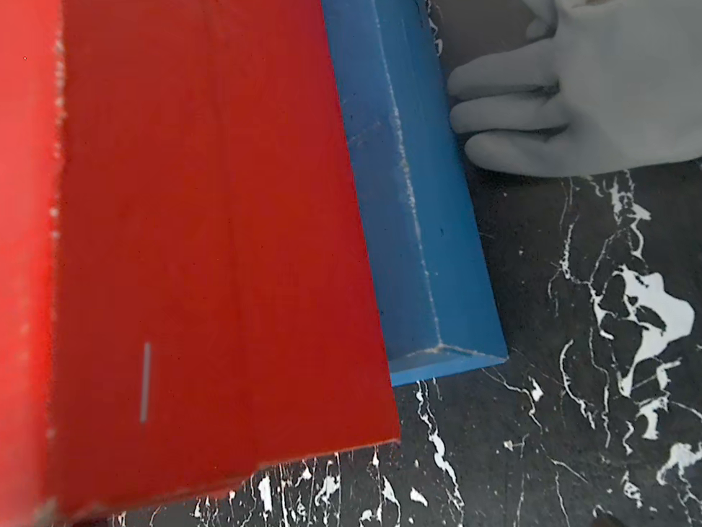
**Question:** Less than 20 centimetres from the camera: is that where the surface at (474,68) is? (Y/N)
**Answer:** N.

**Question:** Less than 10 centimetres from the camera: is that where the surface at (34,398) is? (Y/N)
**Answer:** Y.

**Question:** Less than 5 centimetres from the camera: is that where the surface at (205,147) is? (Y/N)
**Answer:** N.

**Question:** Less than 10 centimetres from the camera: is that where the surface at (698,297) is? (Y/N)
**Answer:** N.

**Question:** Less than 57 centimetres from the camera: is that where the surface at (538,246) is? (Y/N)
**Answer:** Y.

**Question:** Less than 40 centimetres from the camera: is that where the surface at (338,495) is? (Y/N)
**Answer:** Y.

